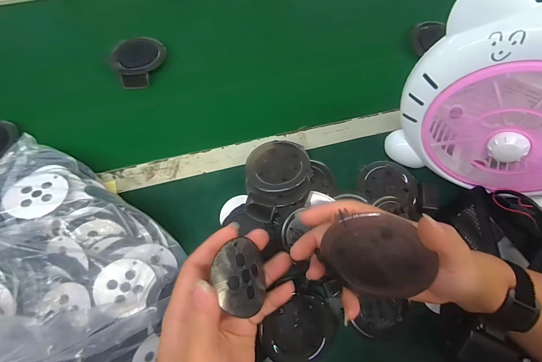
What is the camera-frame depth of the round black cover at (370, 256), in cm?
24.5
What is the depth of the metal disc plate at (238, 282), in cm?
24.9
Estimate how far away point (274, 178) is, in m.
0.429
